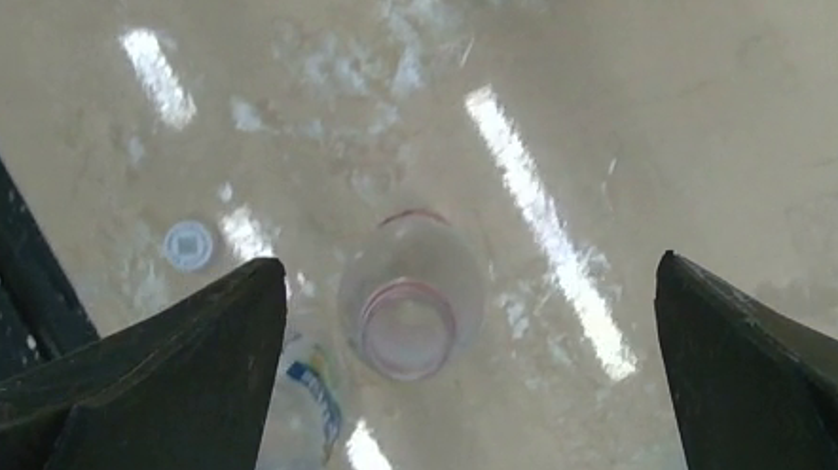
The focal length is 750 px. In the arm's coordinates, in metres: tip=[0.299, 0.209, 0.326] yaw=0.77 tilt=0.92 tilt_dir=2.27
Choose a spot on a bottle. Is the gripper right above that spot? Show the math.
Bottle: at (412, 290)
Where the gripper would land: (430, 228)
Error right in the image: about -0.012 m
Error up in the image: about -0.015 m
Image right, in the arm's axes = (cos(yaw), sin(yaw)) = (cos(0.77), sin(0.77)) = (0.718, 0.696)
Image up, in the arm's axes = (-sin(yaw), cos(yaw)) = (-0.696, 0.718)
Move = error right * image right + error up * image up = -0.012 * (0.718, 0.696) + (-0.015) * (-0.696, 0.718) = (0.002, -0.019) m
Goal = tip + move = (0.299, 0.209) + (0.002, -0.019) = (0.301, 0.190) m
Length of the move = sqrt(0.002^2 + (-0.019)^2) = 0.019 m
Lined up (within 0.02 m)? 0.019 < 0.02, so yes
